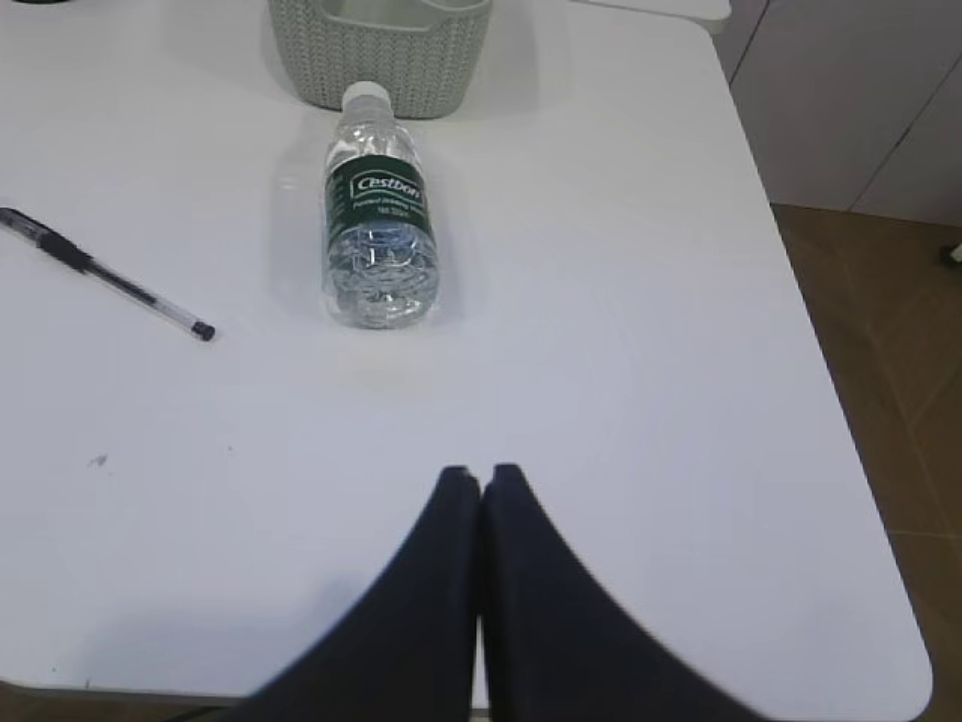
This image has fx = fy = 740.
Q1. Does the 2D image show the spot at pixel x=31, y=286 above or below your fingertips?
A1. above

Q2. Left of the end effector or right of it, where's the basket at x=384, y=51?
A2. left

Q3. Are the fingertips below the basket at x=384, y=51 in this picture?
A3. yes

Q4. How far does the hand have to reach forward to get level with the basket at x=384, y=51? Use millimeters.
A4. 417

